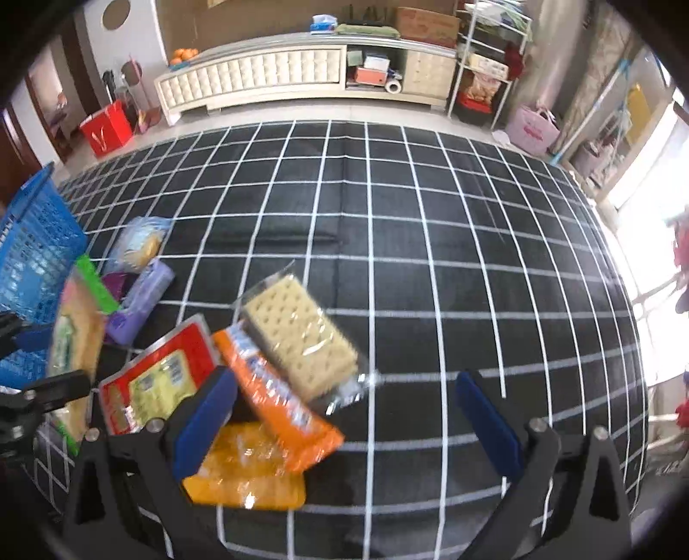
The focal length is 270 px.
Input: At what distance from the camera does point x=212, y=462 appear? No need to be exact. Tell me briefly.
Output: Point x=212, y=462 sits about 13 cm away.
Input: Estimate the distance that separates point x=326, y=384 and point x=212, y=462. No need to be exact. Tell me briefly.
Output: Roughly 10 cm in a straight line.
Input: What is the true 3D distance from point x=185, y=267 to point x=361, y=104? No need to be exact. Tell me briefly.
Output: Looks like 141 cm.
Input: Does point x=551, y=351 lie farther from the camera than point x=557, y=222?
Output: No
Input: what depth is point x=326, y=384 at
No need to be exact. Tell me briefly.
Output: Approximately 16 cm.
